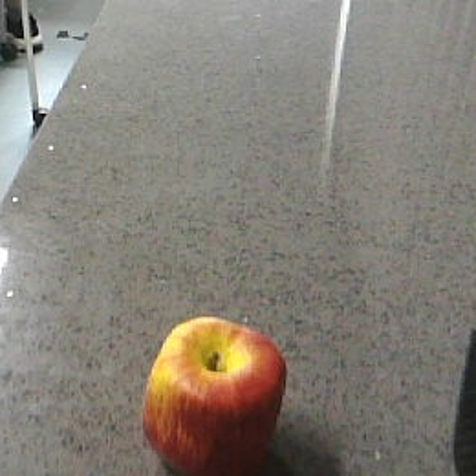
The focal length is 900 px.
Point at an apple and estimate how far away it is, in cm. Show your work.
Position in the image: (218, 374)
Opposite edges: (147, 384), (276, 418)
Apparent size = √((276 - 147)² + (418 - 384)²) = 133 px
Physical size ≈ 6.1 cm
Distance from the camera = focal length × physical size / apparent size = 900 × 6.1 / 133 = 41.3 cm
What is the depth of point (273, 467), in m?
0.451
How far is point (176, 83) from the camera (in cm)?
85.7
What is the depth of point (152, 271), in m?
0.595
